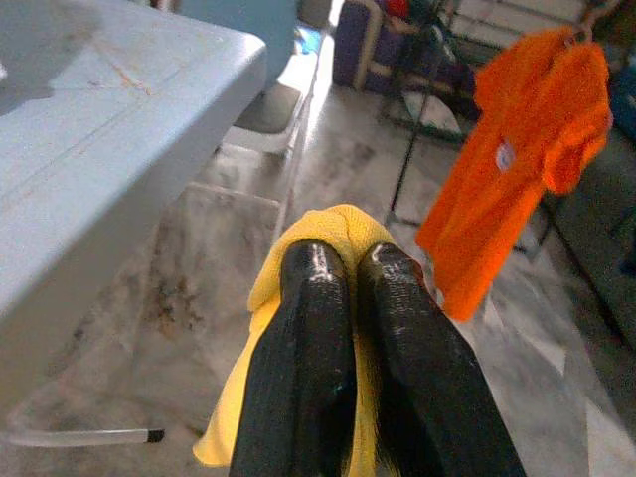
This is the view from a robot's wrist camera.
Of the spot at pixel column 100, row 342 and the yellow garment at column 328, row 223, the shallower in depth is the yellow garment at column 328, row 223.
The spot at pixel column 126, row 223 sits 21 cm from the camera.
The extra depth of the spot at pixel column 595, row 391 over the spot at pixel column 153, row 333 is 15 cm.
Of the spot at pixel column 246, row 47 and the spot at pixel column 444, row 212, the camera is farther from the spot at pixel column 444, row 212.
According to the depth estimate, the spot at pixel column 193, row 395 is 86 cm from the camera.
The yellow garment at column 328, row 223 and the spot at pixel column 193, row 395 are 88 cm apart.
